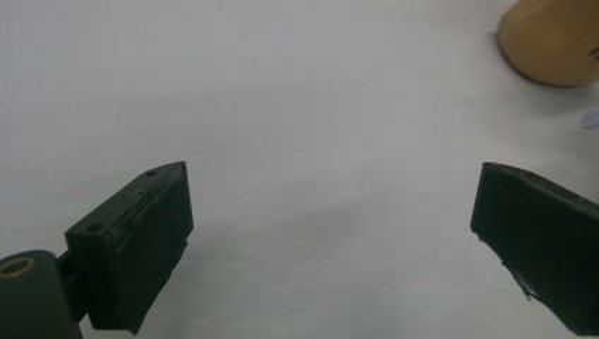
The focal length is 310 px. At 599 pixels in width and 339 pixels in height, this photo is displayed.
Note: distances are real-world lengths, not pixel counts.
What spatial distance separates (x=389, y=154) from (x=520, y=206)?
82 millimetres

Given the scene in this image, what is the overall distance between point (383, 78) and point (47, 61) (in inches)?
6.79

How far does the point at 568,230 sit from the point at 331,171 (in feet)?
0.293

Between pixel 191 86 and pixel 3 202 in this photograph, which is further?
pixel 191 86

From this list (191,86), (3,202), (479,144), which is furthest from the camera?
(479,144)

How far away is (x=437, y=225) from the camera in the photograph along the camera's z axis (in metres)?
0.142

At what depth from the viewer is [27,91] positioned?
0.418 feet

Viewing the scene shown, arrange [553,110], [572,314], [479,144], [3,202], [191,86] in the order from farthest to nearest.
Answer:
[553,110] > [479,144] > [191,86] > [3,202] > [572,314]

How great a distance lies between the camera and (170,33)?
164mm

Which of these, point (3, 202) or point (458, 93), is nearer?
point (3, 202)

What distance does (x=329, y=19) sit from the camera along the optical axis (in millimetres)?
205

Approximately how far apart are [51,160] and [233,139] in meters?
0.069

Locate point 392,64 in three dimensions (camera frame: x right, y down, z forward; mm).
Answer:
(59, -68, 196)

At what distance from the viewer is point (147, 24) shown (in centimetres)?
16.3

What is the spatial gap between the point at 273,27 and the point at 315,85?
0.164ft

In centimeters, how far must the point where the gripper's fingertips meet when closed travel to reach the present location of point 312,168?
2.9

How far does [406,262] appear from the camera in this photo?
12.9cm

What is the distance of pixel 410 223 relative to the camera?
0.139 meters

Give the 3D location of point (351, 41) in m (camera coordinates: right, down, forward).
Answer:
(0.033, -0.083, 0.198)

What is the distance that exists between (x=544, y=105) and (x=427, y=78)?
91mm

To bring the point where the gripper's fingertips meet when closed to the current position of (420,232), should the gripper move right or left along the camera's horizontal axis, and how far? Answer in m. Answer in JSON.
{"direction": "right", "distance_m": 0.045}

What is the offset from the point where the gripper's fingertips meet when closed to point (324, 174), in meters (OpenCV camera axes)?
(0.002, -0.005, 0.028)

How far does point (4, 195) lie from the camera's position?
0.347 ft

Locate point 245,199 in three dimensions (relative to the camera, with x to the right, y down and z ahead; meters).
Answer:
(-0.022, 0.012, 0.126)

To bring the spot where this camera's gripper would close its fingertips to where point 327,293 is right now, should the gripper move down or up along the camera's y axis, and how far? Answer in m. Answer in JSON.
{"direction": "down", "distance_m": 0.039}

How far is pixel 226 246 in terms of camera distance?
11.5cm

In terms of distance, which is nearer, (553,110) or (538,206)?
(538,206)
